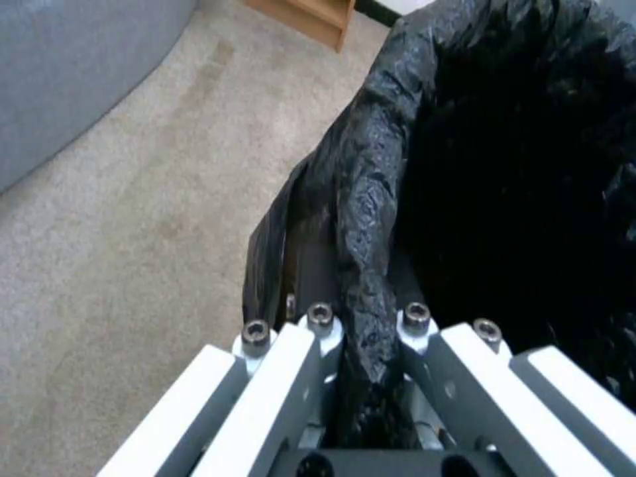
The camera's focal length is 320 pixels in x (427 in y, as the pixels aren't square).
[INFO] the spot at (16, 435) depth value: 333mm
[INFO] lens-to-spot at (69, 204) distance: 477mm
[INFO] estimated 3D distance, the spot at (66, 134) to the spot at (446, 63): 593mm
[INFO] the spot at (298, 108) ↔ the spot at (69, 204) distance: 487mm
